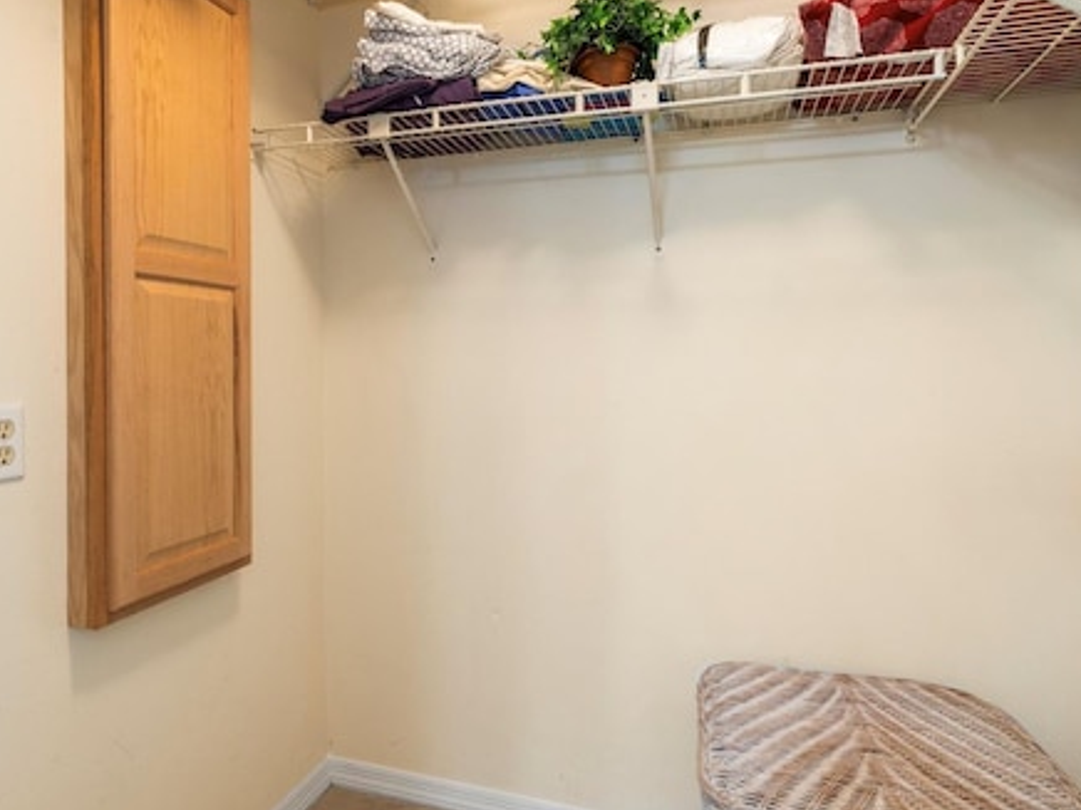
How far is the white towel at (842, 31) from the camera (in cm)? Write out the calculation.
Opposite edges: (840, 3), (840, 60)
Actual size: about 10.3 cm
Size in pixels = 60 - 3 = 57 px
Focal length: about 770 px
Distance from the camera = focal length * actual size / size in pixels = 770 * 10.3 / 57 = 139.1 cm
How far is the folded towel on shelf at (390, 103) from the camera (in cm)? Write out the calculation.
Opposite edges: (322, 108), (477, 84)
Actual size: about 33.8 cm
Size in pixels = sqrt((477 - 322)^2 + (108 - 84)^2) = 157 px
Distance from the camera = focal length * actual size / size in pixels = 770 * 33.8 / 157 = 165.8 cm
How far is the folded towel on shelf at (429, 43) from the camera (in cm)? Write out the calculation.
Opposite edges: (352, 60), (507, 52)
Actual size: about 32.8 cm
Size in pixels = sqrt((507 - 352)^2 + (60 - 52)^2) = 155 px
Distance from the camera = focal length * actual size / size in pixels = 770 * 32.8 / 155 = 162.9 cm
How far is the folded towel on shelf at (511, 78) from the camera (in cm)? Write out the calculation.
Opposite edges: (478, 78), (555, 77)
Actual size: about 16.0 cm
Size in pixels = sqrt((555 - 478)^2 + (78 - 77)^2) = 77 px
Distance from the camera = focal length * actual size / size in pixels = 770 * 16.0 / 77 = 160.0 cm
